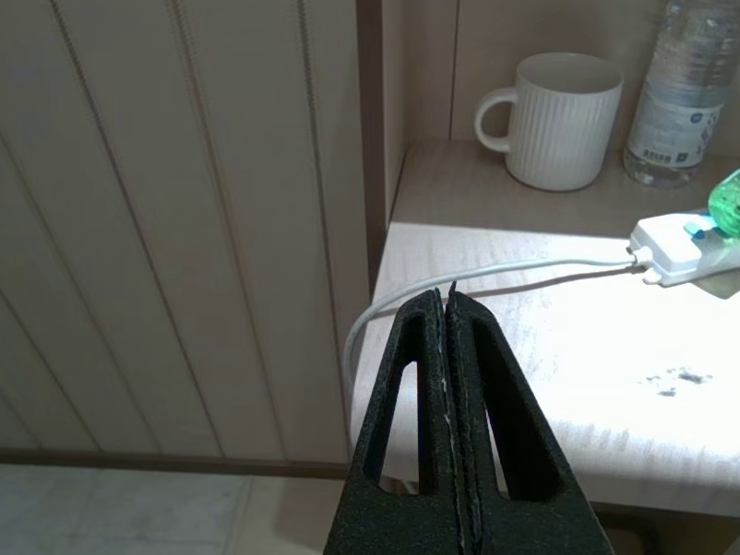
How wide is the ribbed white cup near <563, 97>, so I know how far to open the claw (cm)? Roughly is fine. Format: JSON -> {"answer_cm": 11}
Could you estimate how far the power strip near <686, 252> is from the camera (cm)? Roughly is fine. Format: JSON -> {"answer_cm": 42}
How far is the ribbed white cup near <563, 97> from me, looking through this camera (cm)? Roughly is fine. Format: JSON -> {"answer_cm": 46}
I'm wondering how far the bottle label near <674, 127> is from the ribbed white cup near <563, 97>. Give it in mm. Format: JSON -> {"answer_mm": 101}
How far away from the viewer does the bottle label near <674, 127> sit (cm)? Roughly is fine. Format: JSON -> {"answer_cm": 48}
